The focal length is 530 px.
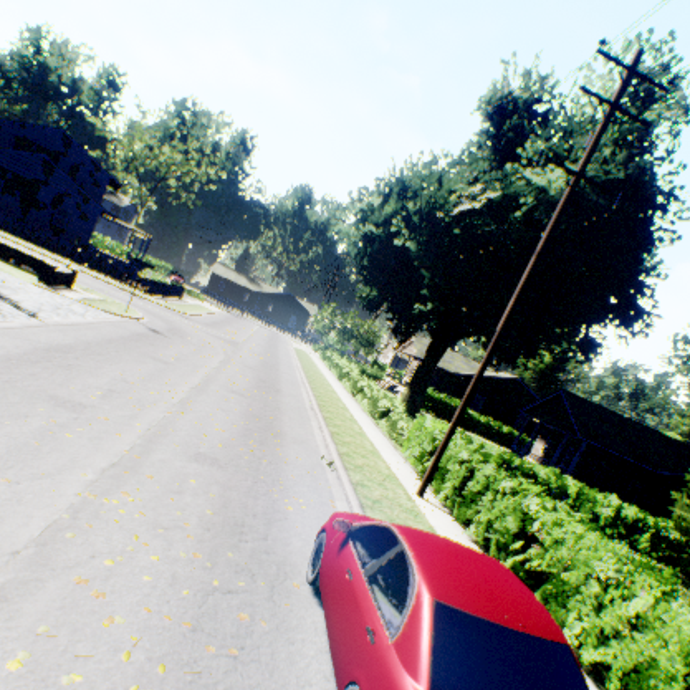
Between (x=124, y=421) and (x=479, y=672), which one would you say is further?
(x=124, y=421)

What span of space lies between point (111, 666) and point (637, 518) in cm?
2149

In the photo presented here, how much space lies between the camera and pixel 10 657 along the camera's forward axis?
346cm

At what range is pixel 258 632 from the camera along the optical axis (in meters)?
5.10

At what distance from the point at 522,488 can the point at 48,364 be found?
10.9 metres

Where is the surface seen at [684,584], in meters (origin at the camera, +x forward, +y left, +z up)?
(19.56, -12.65, -9.09)

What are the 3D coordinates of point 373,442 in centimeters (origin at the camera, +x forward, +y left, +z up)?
(1942, -100, -374)

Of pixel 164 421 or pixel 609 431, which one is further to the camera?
pixel 609 431

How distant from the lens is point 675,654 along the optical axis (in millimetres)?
6426

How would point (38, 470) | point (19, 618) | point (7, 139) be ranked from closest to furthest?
1. point (19, 618)
2. point (38, 470)
3. point (7, 139)

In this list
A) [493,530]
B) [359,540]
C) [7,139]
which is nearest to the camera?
[359,540]

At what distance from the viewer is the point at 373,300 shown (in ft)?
146

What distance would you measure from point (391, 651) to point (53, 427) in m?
6.54

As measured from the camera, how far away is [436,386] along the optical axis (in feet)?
199

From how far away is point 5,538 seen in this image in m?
4.78

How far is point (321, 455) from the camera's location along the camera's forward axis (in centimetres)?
1422

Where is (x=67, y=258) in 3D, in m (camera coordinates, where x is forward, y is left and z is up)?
(39.07, 20.59, 6.08)

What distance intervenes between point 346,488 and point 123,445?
5.22m

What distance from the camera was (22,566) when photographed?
4484mm

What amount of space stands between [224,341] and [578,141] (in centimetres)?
2120

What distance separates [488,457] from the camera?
1494 centimetres

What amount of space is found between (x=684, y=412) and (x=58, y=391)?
275ft

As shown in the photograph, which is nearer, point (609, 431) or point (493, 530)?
point (493, 530)
